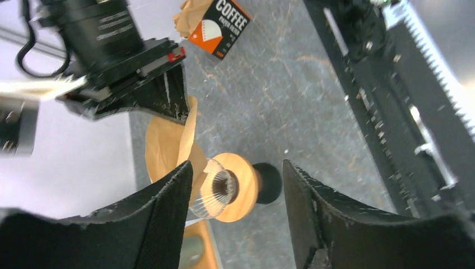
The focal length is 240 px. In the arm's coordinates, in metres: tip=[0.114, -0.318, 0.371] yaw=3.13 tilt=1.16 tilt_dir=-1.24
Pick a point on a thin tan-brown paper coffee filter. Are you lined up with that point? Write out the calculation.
Thin tan-brown paper coffee filter: at (172, 148)
Where the gripper would land if lowered vertically: (360, 170)
Gap right in the image ≈ -0.113 m
Gap up in the image ≈ 0.022 m
Image right, in the arm's axes = (cos(yaw), sin(yaw)) = (cos(3.13), sin(3.13)) = (-1.000, 0.012)
Image up, in the arm's axes = (-sin(yaw), cos(yaw)) = (-0.012, -1.000)
Move = gap right × image right + gap up × image up = -0.113 × (-1.000, 0.012) + 0.022 × (-0.012, -1.000) = (0.113, -0.023) m
Target = tip + move = (0.114, -0.318) + (0.113, -0.023) = (0.227, -0.341) m
Length of the move = √(0.113² + (-0.023)²) = 0.115 m
Lined up (within 0.02 m)? 0.115 ≥ 0.02, so no
